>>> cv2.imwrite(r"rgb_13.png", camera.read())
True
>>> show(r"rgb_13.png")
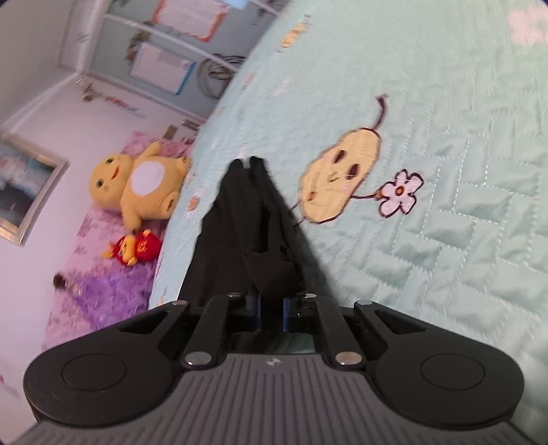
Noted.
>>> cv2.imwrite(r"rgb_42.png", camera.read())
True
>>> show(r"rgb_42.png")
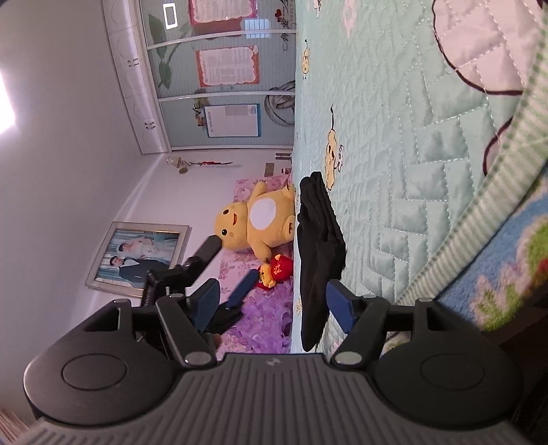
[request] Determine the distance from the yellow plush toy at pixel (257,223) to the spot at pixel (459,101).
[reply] 1.62 meters
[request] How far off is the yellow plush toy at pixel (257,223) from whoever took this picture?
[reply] 1.69 meters
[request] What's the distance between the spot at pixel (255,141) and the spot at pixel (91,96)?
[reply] 1.93 meters
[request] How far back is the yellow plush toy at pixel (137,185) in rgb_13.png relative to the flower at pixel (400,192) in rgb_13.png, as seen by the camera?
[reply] 1.12 meters
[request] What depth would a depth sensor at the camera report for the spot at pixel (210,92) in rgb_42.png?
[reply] 2.44 meters
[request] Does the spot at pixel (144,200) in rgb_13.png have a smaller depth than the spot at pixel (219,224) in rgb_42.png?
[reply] Yes
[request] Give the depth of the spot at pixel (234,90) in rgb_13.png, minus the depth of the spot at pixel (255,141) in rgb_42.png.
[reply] -1.83 meters
